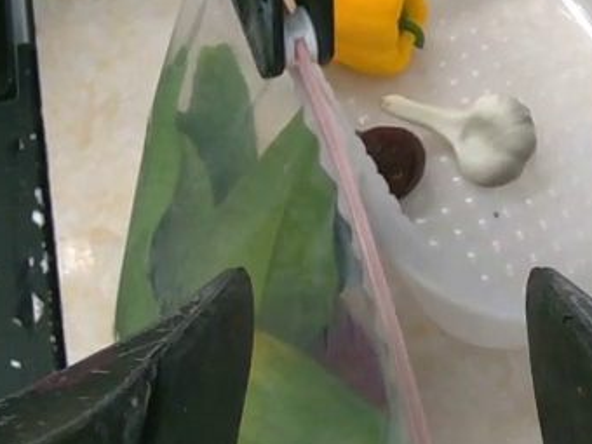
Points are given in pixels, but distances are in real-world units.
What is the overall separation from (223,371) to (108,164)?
0.43 meters

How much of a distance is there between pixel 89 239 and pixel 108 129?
0.08 metres

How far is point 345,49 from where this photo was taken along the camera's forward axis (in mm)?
507

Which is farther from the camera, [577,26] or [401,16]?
[577,26]

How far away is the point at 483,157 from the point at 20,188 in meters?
0.31

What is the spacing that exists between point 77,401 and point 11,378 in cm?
41.8

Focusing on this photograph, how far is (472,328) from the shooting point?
36.7cm

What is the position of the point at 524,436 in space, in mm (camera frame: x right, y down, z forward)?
(135, 126, 433)

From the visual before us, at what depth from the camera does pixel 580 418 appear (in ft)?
0.33

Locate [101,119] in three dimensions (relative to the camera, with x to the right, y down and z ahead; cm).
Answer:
(-13.3, -7.3, 55.1)

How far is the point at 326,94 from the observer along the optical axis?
196 mm

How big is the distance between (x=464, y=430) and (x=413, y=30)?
0.866 ft

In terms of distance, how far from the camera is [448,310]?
1.076 feet

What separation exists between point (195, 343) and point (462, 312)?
228 millimetres

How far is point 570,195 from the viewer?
489 millimetres

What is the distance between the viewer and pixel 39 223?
1.702 ft

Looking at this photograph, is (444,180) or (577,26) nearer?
(444,180)

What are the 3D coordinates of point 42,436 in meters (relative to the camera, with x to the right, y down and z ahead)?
(-0.023, 0.020, 0.074)

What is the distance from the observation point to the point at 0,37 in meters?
0.57

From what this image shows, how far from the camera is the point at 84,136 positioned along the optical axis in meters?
0.55
